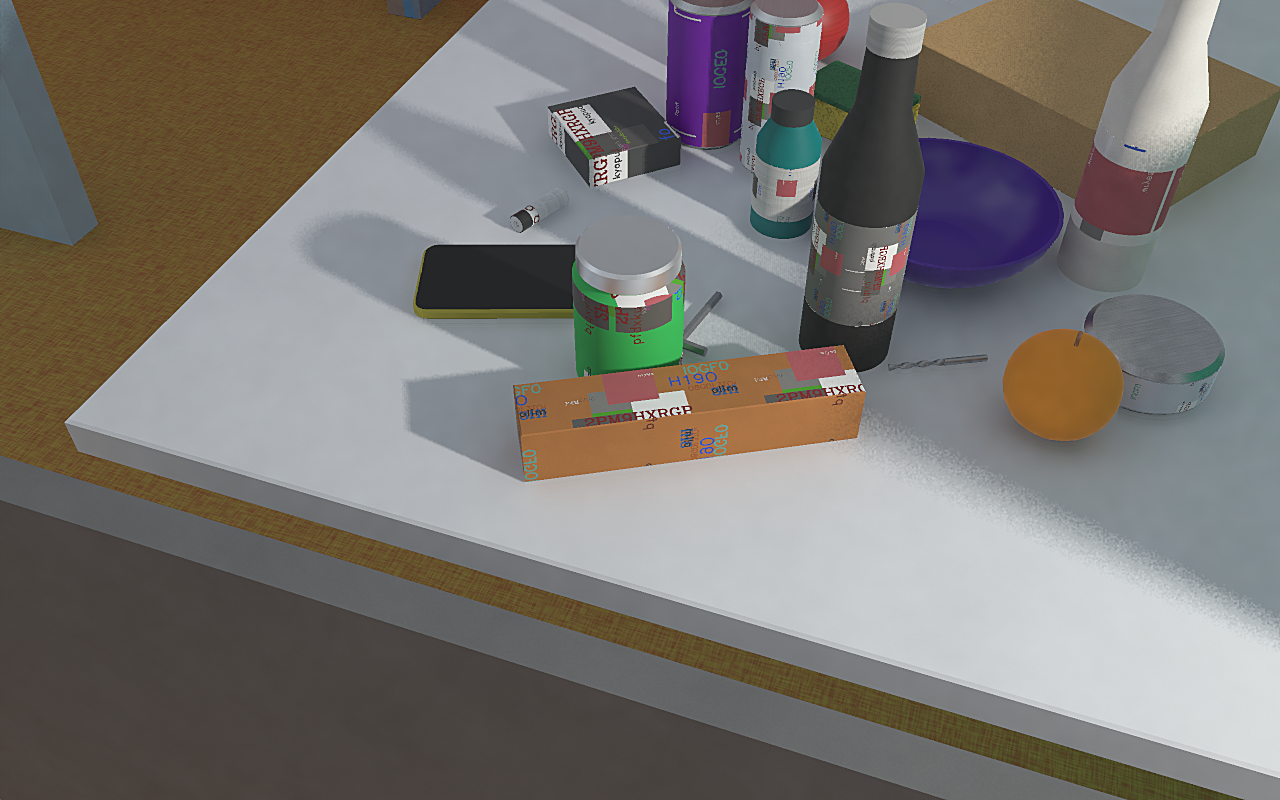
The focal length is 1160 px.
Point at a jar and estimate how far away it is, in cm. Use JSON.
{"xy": [628, 296], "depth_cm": 67.5}
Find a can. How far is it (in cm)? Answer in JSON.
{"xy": [777, 61], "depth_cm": 84.7}
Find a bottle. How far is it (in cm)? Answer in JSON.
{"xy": [868, 199], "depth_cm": 66.5}
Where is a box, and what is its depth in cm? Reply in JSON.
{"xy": [1060, 86], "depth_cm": 90.5}
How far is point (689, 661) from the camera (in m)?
1.70
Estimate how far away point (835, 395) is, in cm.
68.5
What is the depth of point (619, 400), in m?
0.68
